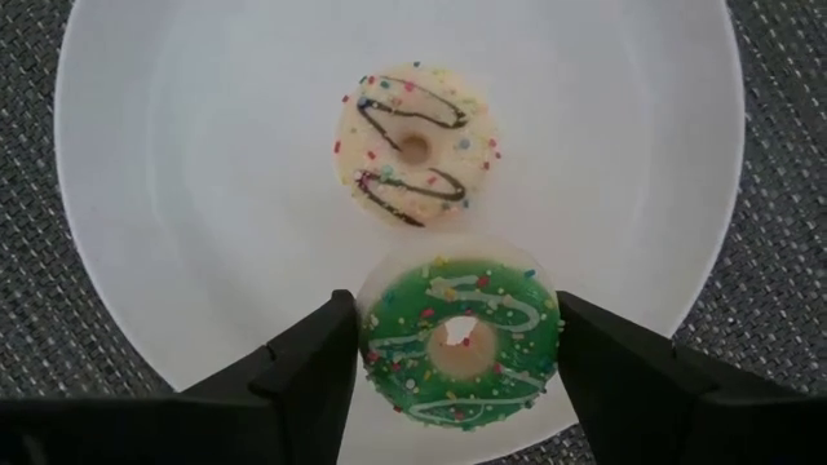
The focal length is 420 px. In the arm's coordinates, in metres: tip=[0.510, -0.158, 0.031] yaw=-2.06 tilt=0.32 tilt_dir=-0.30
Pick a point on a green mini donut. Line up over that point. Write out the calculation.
Green mini donut: at (460, 381)
Where the gripper would land: (458, 307)
Gap right in the image ≈ -0.001 m
Gap up in the image ≈ -0.014 m
Image right, in the arm's axes = (cos(yaw), sin(yaw)) = (cos(-2.06), sin(-2.06)) = (-0.470, -0.883)
Image up, in the arm's axes = (-sin(yaw), cos(yaw)) = (0.883, -0.470)
Move = gap right × image right + gap up × image up = -0.001 × (-0.470, -0.883) + (-0.014) × (0.883, -0.470) = (-0.012, 0.007) m
New position = tip + move = (0.510, -0.158) + (-0.012, 0.007) = (0.498, -0.151) m
Length of the move = √((-0.012)² + 0.007²) = 0.014 m
Lined up already (within 0.02 m)? 0.014 < 0.02, so yes
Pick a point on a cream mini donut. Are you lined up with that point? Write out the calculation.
Cream mini donut: at (415, 147)
Where the gripper would land: (458, 307)
Gap right in the image ≈ -0.012 m
Gap up in the image ≈ 0.042 m
Image right, in the arm's axes = (cos(yaw), sin(yaw)) = (cos(-2.06), sin(-2.06)) = (-0.470, -0.883)
Image up, in the arm's axes = (-sin(yaw), cos(yaw)) = (0.883, -0.470)
Move = gap right × image right + gap up × image up = -0.012 × (-0.470, -0.883) + 0.042 × (0.883, -0.470) = (0.043, -0.009) m
New position = tip + move = (0.510, -0.158) + (0.043, -0.009) = (0.553, -0.167) m
Length of the move = √(0.043² + (-0.009)²) = 0.044 m
Lined up (within 0.02 m)? 0.044 ≥ 0.02, so no
